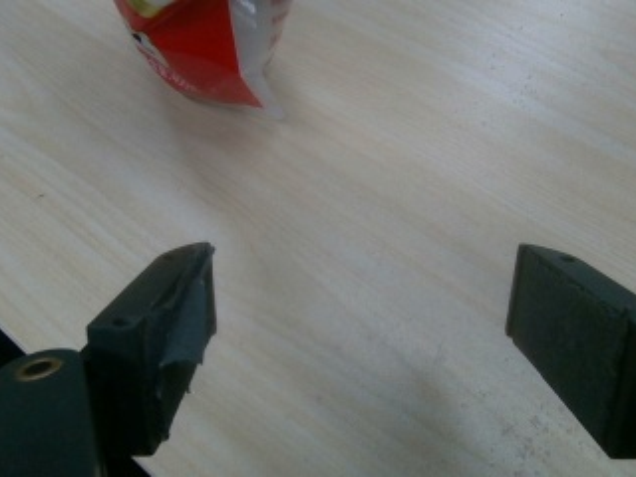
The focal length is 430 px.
I want to know how far pixel (x=207, y=68) is from the camera. (Unit: mm)
approx. 147 mm
Is it pixel (x=366, y=120) or pixel (x=430, y=456) that's closer to the camera?
pixel (x=430, y=456)
Check whether the distance from the camera to the pouch at (x=203, y=46) is below 60 mm. Answer yes or no.
no
Give the 3D distance separating pixel (x=255, y=44) and the pouch at (x=203, y=46). (Unit: mm)
approx. 17 mm
Work out how far pixel (x=599, y=76) is from the camera's viewpoint. (Unit: mm)
approx. 202 mm
Distance of pixel (x=207, y=68) relative to pixel (x=187, y=406)? (Unit: mm)
approx. 109 mm
